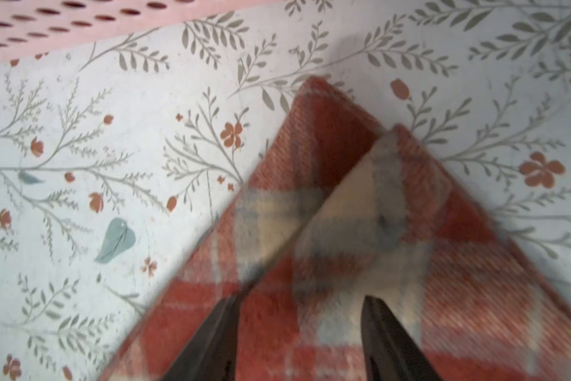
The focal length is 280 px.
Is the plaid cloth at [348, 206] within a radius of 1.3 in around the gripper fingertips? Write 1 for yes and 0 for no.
0
